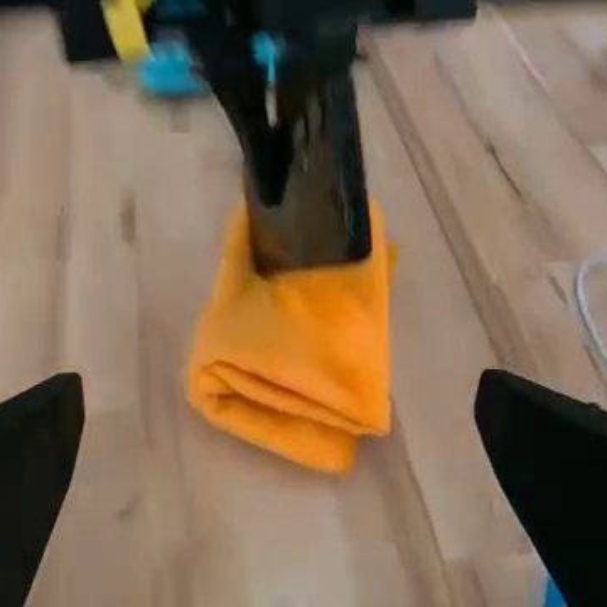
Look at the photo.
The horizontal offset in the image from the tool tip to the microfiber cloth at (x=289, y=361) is 0.6 inches right.
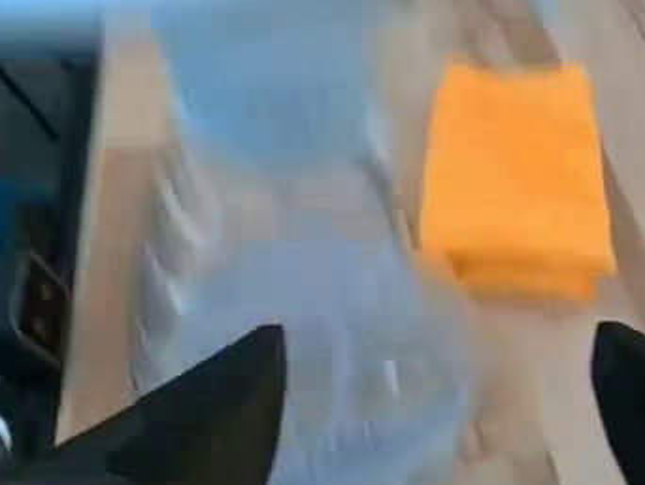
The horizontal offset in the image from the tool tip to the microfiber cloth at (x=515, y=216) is 2.2 inches right.
